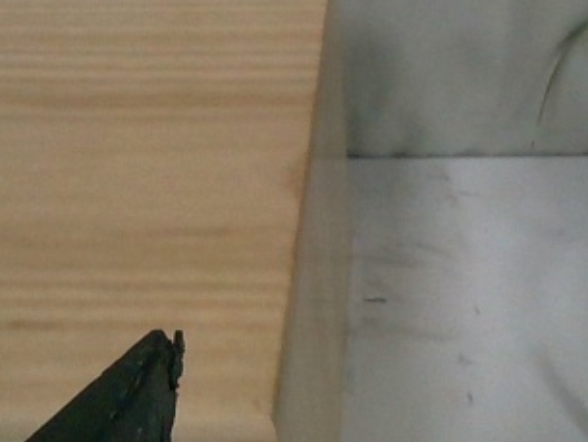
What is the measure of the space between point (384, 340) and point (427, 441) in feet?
0.228

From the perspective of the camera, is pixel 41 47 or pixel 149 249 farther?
pixel 41 47

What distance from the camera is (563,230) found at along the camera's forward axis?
51.4cm

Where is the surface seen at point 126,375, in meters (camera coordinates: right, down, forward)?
(-0.019, 0.018, 0.095)

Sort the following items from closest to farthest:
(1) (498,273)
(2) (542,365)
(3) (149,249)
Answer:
(3) (149,249) < (2) (542,365) < (1) (498,273)

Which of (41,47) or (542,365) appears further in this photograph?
(542,365)

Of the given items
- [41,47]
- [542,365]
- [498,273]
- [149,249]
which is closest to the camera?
[149,249]

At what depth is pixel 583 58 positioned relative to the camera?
479 millimetres

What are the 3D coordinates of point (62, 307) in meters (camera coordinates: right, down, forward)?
(-0.063, 0.023, 0.224)

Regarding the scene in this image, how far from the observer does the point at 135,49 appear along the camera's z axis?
1.046 ft

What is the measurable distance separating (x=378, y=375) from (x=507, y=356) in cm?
7.7

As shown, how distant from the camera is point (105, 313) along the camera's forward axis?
0.724 ft

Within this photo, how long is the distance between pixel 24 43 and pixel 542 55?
31.6 centimetres

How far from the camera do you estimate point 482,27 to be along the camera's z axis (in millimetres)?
472

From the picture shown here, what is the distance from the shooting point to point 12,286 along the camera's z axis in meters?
0.231

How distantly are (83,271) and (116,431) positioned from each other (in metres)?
0.150

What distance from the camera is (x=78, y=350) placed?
0.212 metres

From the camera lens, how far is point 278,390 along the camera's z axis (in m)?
0.202

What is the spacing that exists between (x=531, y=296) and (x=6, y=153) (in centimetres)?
32.8

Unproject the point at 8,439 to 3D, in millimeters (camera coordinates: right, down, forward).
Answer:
(-68, 53, 201)

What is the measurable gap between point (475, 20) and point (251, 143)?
25.6cm

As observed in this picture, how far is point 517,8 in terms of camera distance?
45.7 centimetres
